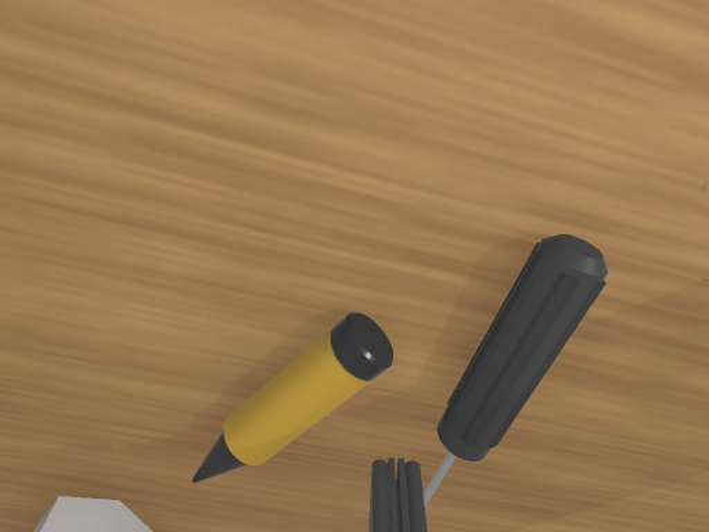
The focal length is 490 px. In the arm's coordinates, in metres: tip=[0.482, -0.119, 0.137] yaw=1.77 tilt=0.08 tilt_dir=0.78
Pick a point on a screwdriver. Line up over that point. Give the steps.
Screwdriver: pixel (519, 347)
Where the gripper would land: (384, 382)
Gap right in the image ≈ 0.034 m
Gap up in the image ≈ 0.030 m
Image right, in the arm's axes = (cos(yaw), sin(yaw)) = (cos(1.77), sin(1.77)) = (-0.198, 0.980)
Image up, in the arm's axes = (-sin(yaw), cos(yaw)) = (-0.980, -0.198)
Move = gap right × image right + gap up × image up = 0.034 × (-0.198, 0.980) + 0.030 × (-0.980, -0.198) = (-0.036, 0.027) m
Target = tip + move = (0.482, -0.119) + (-0.036, 0.027) = (0.446, -0.092) m
Length of the move = √((-0.036)² + 0.027²) = 0.045 m
Lined up already (within 0.02 m)? 0.045 ≥ 0.02, so no
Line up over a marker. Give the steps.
Marker: pixel (301, 395)
Where the gripper would land: (384, 382)
Gap right in the image ≈ -0.025 m
Gap up in the image ≈ 0.012 m (measured in the arm's xy plane; from this camera angle, the point appears below the landing spot)
Image right, in the arm's axes = (cos(yaw), sin(yaw)) = (cos(1.77), sin(1.77)) = (-0.198, 0.980)
Image up, in the arm's axes = (-sin(yaw), cos(yaw)) = (-0.980, -0.198)
Move = gap right × image right + gap up × image up = -0.025 × (-0.198, 0.980) + 0.012 × (-0.980, -0.198) = (-0.007, -0.027) m
Target = tip + move = (0.482, -0.119) + (-0.007, -0.027) = (0.475, -0.146) m
Length of the move = √((-0.007)² + (-0.027)²) = 0.028 m
Lined up already (within 0.02 m)? 0.028 ≥ 0.02, so no
